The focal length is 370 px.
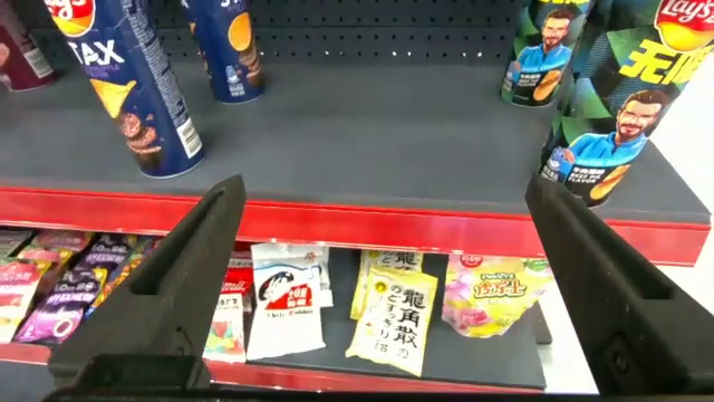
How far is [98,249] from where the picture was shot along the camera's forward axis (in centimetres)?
82.6

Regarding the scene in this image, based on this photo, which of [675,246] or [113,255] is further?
[113,255]

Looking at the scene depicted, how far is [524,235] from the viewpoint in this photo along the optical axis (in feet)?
1.080

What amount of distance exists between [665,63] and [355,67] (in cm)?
38.4

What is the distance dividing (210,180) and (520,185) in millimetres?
294

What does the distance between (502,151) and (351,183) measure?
0.537ft

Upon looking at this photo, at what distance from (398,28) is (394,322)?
0.491 metres

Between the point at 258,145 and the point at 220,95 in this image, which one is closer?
the point at 258,145

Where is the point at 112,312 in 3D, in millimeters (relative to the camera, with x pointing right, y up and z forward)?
(-50, -23, 75)

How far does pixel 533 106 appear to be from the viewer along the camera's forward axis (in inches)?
17.68

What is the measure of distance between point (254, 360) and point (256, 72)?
1.604 feet

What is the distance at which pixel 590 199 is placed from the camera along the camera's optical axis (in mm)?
316

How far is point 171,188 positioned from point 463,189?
0.909ft

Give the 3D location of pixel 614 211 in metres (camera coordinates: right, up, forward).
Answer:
(0.222, -0.010, 0.320)

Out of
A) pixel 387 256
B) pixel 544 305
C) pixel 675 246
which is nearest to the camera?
pixel 675 246

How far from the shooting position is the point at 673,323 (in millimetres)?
73

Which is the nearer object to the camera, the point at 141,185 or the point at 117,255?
the point at 141,185

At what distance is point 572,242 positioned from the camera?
0.101 m

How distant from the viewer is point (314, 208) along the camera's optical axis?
336mm

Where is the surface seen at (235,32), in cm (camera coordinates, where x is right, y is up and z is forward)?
(-13.8, 19.1, 42.2)

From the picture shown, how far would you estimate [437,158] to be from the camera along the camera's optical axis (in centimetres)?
38.0

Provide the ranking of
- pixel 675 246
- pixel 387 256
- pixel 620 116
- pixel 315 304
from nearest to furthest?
1. pixel 620 116
2. pixel 675 246
3. pixel 315 304
4. pixel 387 256

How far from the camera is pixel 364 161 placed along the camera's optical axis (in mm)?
378
